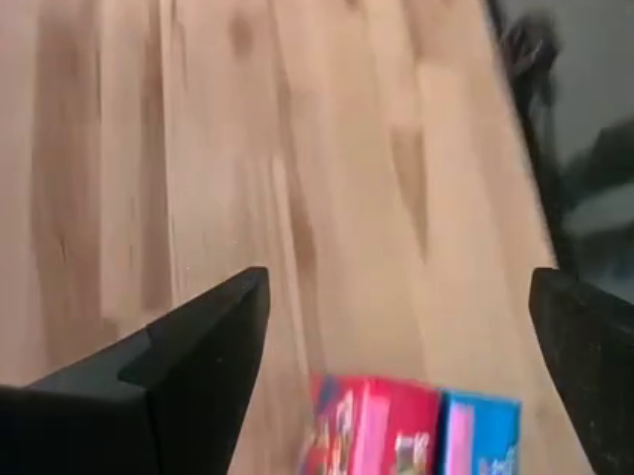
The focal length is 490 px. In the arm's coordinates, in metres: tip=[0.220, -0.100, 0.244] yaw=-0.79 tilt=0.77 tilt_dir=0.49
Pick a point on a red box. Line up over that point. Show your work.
Red box: at (377, 413)
Spot straight below the gripper: (278, 369)
Offset right in the picture ≈ 0.035 m
Offset up in the picture ≈ -0.027 m
Picture right, in the arm's axes = (cos(yaw), sin(yaw)) = (cos(-0.79), sin(-0.79)) = (0.704, -0.710)
Picture up, in the arm's axes = (-sin(yaw), cos(yaw)) = (0.710, 0.704)
Move = offset right × picture right + offset up × picture up = 0.035 × (0.704, -0.710) + (-0.027) × (0.710, 0.704) = (0.005, -0.044) m
New position = tip + move = (0.220, -0.100) + (0.005, -0.044) = (0.225, -0.144) m
Length of the move = √(0.005² + (-0.044)²) = 0.044 m
Lined up already (within 0.02 m)? 0.044 ≥ 0.02, so no
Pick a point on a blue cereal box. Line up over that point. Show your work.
Blue cereal box: at (481, 416)
Spot straight below the gripper: (278, 369)
Offset right in the picture ≈ 0.089 m
Offset up in the picture ≈ -0.029 m
Picture right, in the arm's axes = (cos(yaw), sin(yaw)) = (cos(-0.79), sin(-0.79)) = (0.704, -0.710)
Picture up, in the arm's axes = (-sin(yaw), cos(yaw)) = (0.710, 0.704)
Move = offset right × picture right + offset up × picture up = 0.089 × (0.704, -0.710) + (-0.029) × (0.710, 0.704) = (0.042, -0.084) m
New position = tip + move = (0.220, -0.100) + (0.042, -0.084) = (0.262, -0.184) m
Length of the move = √(0.042² + (-0.084)²) = 0.094 m
Lined up already (within 0.02 m)? 0.094 ≥ 0.02, so no
